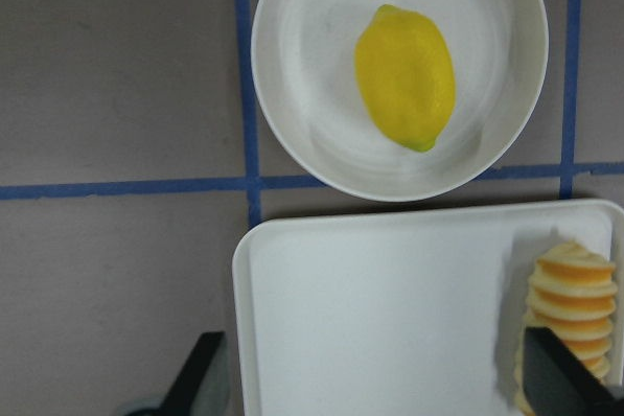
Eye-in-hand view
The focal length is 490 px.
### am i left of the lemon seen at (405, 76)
Yes.

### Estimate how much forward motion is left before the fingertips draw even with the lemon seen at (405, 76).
14.1 centimeters.

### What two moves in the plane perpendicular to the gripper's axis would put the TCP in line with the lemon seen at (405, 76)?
2.8 centimeters to the right, 9.5 centimeters up.

